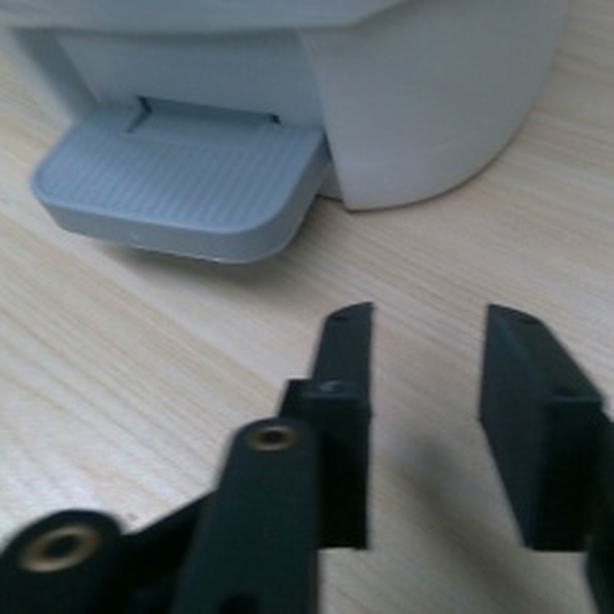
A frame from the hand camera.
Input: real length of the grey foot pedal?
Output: approx. 66mm
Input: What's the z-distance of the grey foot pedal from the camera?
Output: approx. 128mm
